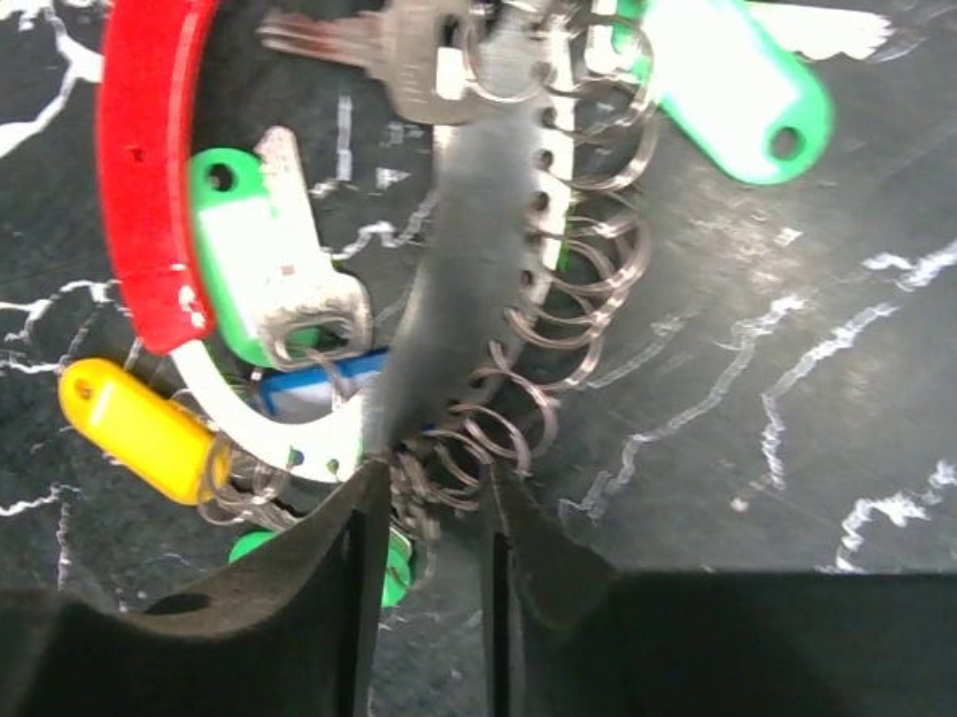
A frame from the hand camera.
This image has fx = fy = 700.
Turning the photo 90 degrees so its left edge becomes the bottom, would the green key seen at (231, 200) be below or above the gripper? Below
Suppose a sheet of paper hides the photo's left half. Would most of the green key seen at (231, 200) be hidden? Yes
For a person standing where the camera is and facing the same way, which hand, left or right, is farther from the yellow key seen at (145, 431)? Right
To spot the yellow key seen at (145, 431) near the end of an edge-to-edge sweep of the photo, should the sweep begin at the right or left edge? Right
